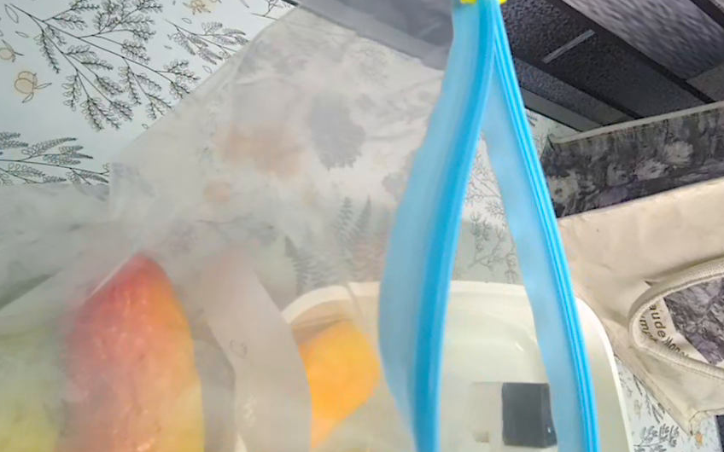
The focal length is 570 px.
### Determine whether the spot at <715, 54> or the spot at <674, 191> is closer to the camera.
spot at <674, 191>

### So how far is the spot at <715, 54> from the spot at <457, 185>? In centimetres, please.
71.1

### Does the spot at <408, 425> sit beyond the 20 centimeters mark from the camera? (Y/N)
N.

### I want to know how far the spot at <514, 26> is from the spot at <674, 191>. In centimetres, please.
23.3

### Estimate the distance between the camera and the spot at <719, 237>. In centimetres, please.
47.4

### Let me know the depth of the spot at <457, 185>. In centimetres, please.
7.2

